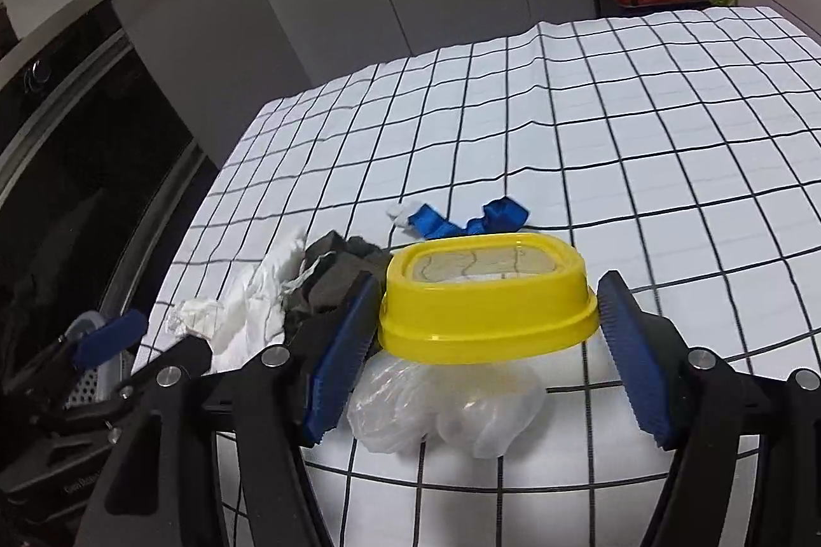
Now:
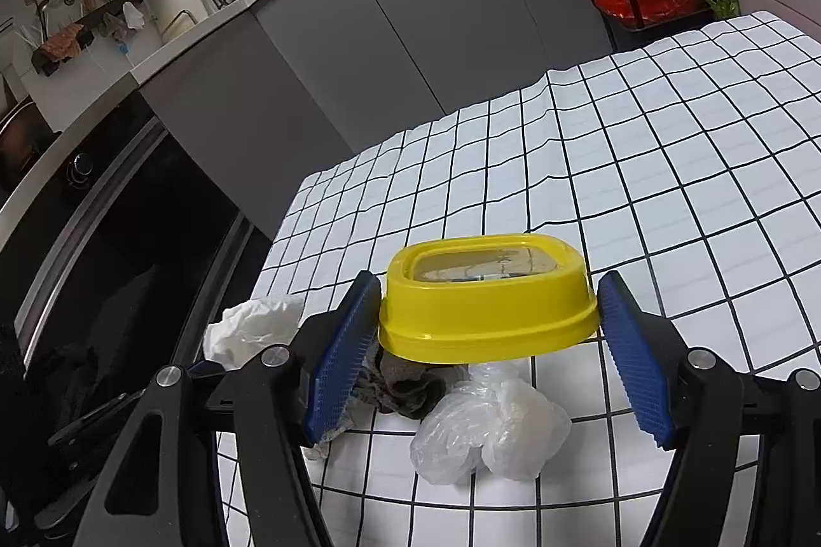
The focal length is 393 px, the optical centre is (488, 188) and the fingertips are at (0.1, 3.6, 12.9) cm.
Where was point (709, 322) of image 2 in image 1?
[702, 294]
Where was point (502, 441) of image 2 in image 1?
[465, 411]
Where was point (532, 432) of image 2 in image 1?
[502, 403]
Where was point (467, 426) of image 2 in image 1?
[424, 388]
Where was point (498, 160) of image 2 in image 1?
[476, 101]
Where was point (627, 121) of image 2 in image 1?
[621, 80]
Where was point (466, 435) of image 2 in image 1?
[421, 397]
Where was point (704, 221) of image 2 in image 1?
[698, 189]
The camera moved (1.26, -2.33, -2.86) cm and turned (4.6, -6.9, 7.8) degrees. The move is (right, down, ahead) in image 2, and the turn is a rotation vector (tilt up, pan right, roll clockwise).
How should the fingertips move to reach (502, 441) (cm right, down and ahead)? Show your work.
Same point in image 1: (465, 411)
Lens distortion: large, but it has little effect on this depth
Without the rotation = (465, 411) rotated by (-4.6, 6.9, -7.8) degrees = (547, 454)
Parallax in x = 547 - 502 = 45 px
Pixels from centre = 547 - 488 = 59 px
Depth = (focal length * move right - pixels from centre * move ahead) / parallax = (393 * 1.26 - 59 * (-2.86)) / 45 = (495.18 - (-168.74)) / 45 = 663.92 / 45 = 14.8 cm
Right of the camera ≈ 0.6 cm
Down from the camera ≈ 11.2 cm
From the fingertips = (right, down, depth) - fingertips = (0.6, 11.2, 14.8) - (0.1, 3.6, 12.9) = (0.5, 7.6, 1.9) cm
Would the fingertips close on that exact spot? no
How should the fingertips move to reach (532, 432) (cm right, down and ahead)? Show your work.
Same point in image 1: (502, 403)
Lens distortion: large, but it has little effect on this depth
Without the rotation = (502, 403) rotated by (-4.6, 6.9, -7.8) degrees = (585, 442)
Parallax in x = 585 - 532 = 53 px
Pixels from centre = 585 - 488 = 97 px
Depth = (focal length * move right - pixels from centre * move ahead) / parallax = (393 * 1.26 - 97 * (-2.86)) / 53 = (495.18 - (-277.42)) / 53 = 772.6 / 53 = 14.6 cm
Right of the camera ≈ 1.9 cm
Down from the camera ≈ 10.6 cm
From the fingertips = (right, down, depth) - fingertips = (1.9, 10.6, 14.6) - (0.1, 3.6, 12.9) = (1.8, 7.0, 1.7) cm
Would the fingertips close on that exact spot? no
